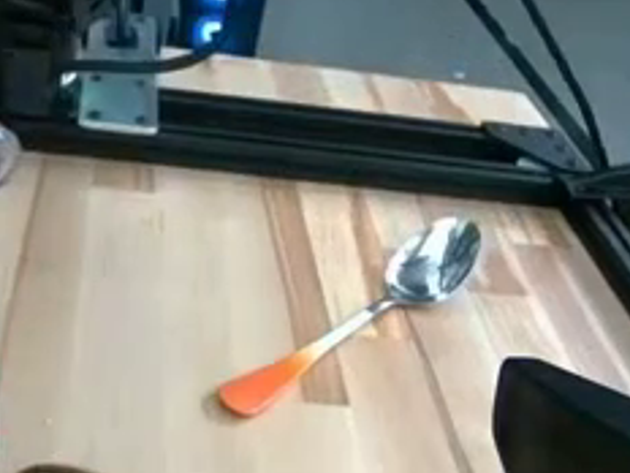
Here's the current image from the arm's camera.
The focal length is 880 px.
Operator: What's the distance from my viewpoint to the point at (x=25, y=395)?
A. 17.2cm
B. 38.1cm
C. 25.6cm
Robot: B.
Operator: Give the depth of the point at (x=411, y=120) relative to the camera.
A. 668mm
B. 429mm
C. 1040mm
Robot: A.
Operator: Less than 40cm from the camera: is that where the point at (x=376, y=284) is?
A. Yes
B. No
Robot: B.
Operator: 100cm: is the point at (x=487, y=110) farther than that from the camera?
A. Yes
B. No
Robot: B.
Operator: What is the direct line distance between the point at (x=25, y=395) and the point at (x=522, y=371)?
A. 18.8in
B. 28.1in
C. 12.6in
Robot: C.
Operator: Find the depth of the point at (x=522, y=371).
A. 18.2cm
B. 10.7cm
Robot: B.
